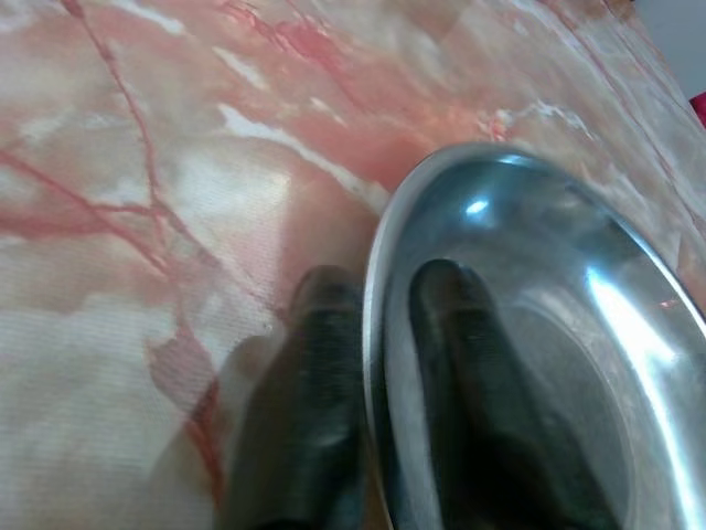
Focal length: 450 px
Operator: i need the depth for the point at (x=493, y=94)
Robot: 10.5 in
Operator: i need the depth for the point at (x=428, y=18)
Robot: 10.8 in
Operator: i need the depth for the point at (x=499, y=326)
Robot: 3.0 in
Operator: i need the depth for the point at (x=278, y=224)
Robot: 5.5 in
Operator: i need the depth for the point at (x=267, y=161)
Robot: 5.9 in
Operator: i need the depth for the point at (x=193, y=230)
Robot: 4.9 in
